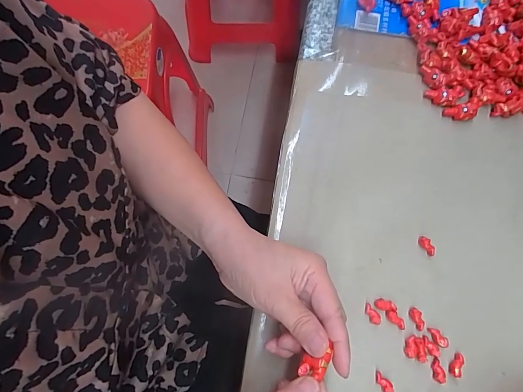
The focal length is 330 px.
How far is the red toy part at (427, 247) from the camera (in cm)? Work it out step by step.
Edges: (419, 237), (434, 254)
Actual size ≈ 2.1 cm
Apparent size = sqrt((434 - 419)^2 + (254 - 237)^2) = 23 px
Distance from the camera = focal length * actual size / apparent size = 330 * 2.1 / 23 = 30.1 cm
